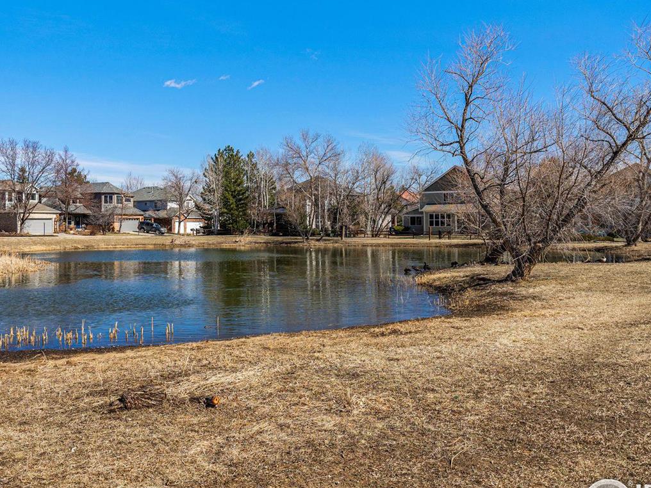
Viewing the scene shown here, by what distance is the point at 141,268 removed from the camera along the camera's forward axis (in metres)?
39.5

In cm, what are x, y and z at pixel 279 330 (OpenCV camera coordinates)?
(-137, 251, 1753)

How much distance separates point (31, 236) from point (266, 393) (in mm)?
61563

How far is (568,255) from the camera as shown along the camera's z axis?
120 ft

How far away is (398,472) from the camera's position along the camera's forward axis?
19.8ft

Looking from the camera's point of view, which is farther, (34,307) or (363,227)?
(363,227)

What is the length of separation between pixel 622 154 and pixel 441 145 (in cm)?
695

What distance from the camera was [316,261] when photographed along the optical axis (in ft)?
149

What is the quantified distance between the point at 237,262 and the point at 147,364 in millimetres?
33327

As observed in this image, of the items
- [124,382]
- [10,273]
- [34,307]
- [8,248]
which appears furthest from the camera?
[8,248]

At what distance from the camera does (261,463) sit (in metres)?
6.22

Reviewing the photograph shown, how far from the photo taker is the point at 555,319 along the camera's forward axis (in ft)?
49.6

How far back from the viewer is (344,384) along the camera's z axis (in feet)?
29.9

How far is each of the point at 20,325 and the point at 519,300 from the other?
15815 mm

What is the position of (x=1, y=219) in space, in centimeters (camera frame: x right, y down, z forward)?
(-4169, -309, 7291)

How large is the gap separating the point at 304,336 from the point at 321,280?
17.7 m

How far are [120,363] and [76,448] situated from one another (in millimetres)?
4840

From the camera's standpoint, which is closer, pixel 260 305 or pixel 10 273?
pixel 260 305

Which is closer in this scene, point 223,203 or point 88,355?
point 88,355

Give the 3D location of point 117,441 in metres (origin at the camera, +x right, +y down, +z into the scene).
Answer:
(-2.40, 2.27, 6.82)

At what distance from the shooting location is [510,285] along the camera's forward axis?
22871 millimetres

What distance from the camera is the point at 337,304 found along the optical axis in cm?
2300

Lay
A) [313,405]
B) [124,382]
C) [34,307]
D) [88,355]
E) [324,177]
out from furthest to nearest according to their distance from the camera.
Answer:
1. [324,177]
2. [34,307]
3. [88,355]
4. [124,382]
5. [313,405]
